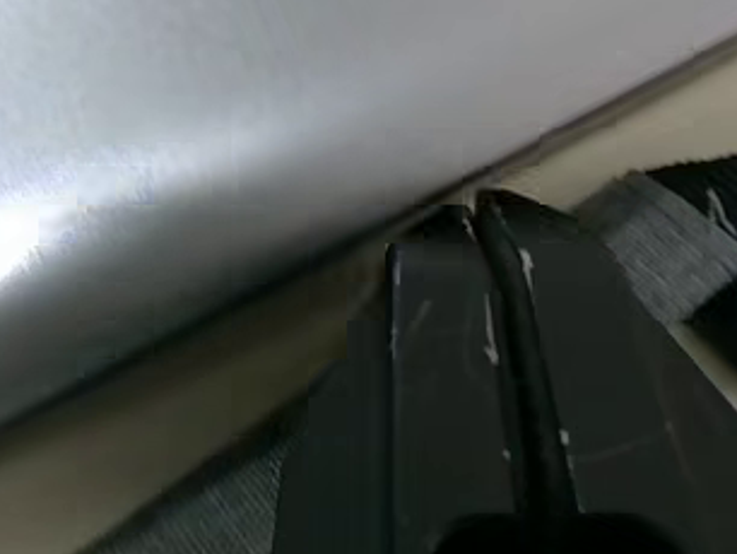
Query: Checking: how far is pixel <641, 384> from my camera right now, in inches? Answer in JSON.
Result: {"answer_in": 2.6}
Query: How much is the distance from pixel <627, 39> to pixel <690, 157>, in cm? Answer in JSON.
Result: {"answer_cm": 2.0}
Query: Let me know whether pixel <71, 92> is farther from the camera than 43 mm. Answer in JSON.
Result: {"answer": true}
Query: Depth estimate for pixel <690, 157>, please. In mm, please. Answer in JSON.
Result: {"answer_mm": 115}
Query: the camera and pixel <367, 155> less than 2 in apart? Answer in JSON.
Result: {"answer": false}
